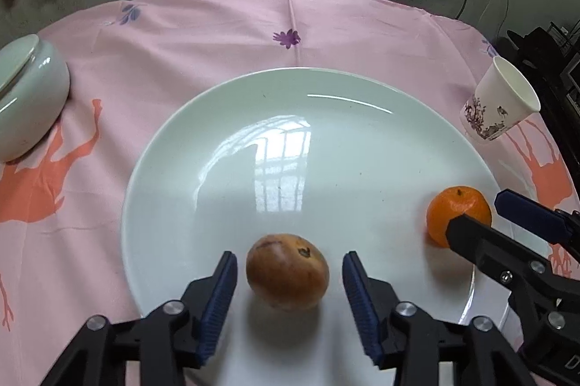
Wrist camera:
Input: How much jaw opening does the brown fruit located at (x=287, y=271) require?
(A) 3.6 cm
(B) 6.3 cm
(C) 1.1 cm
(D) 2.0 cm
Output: A
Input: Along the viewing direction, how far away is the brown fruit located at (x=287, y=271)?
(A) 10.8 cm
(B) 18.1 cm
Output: A
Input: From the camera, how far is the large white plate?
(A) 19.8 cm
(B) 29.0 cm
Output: A
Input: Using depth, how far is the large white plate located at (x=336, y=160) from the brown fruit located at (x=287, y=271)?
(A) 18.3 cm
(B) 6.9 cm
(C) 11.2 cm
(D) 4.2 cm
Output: C
